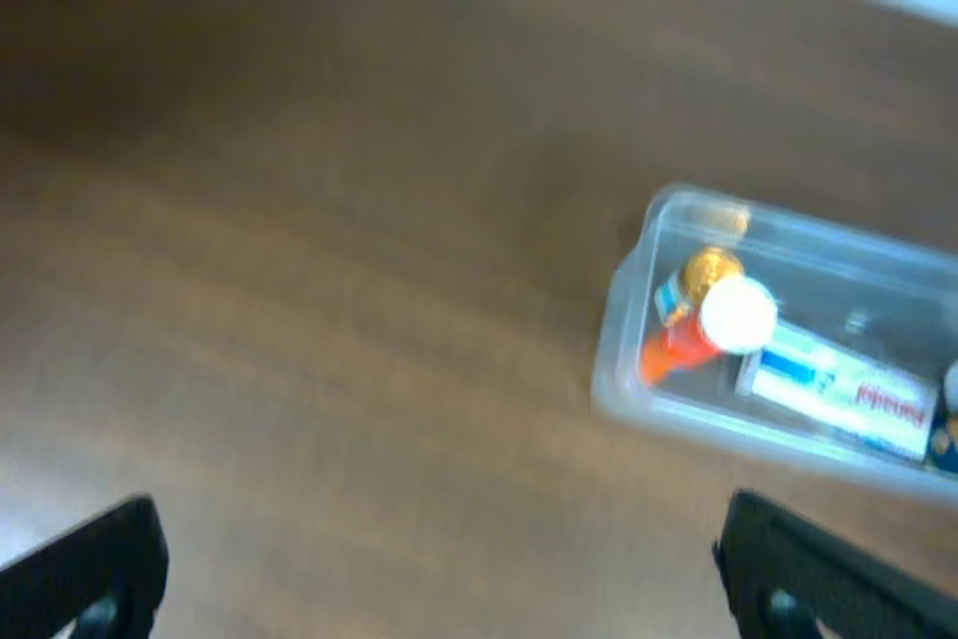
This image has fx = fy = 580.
lateral correction for the container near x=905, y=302: right
axial distance tip to the container (centimeters): 27.6
